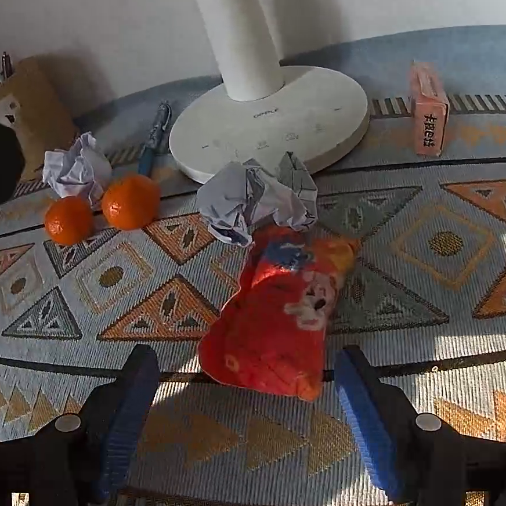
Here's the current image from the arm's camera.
Question: Seen by the camera, which item is not farther left, the small orange fruit at (130, 201) or the orange eraser-like block at (427, 93)?
Answer: The orange eraser-like block

Question: Would the small orange fruit at (130, 201) have to move rightward in the image to sit directly above or below the red snack packet at (266, 339)?
Answer: Yes

Question: If the picture were rotated 90 degrees to the left, would the orange eraser-like block at (427, 93) sit above or below the red snack packet at (266, 339)?
Answer: Above

